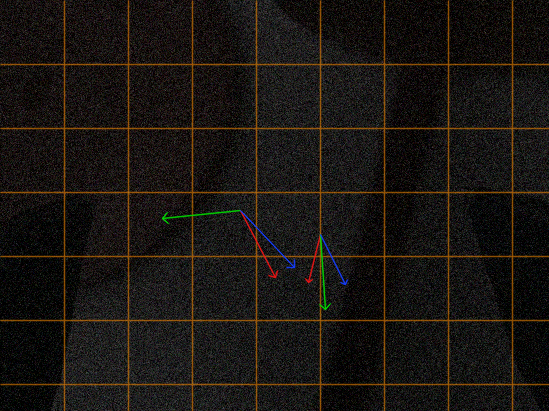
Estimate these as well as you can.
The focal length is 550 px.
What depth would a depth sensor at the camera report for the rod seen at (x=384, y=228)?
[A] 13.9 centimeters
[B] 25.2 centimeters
[A] 13.9 centimeters
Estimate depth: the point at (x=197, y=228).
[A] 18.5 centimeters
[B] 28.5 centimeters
[A] 18.5 centimeters
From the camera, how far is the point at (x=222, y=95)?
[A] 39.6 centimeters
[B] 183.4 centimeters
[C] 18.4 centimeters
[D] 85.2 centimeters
[C] 18.4 centimeters
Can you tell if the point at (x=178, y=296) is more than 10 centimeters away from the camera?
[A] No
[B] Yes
[B] Yes
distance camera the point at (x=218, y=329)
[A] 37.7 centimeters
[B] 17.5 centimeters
[B] 17.5 centimeters
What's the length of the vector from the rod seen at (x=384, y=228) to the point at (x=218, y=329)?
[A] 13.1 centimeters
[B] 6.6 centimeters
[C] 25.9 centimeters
[B] 6.6 centimeters
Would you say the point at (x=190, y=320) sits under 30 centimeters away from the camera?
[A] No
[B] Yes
[B] Yes
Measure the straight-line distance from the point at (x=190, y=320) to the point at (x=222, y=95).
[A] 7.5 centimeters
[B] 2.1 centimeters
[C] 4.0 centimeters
[A] 7.5 centimeters
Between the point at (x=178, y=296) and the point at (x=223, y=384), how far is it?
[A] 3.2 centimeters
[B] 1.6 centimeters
[A] 3.2 centimeters
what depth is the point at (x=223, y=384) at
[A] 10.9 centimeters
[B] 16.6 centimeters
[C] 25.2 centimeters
[B] 16.6 centimeters
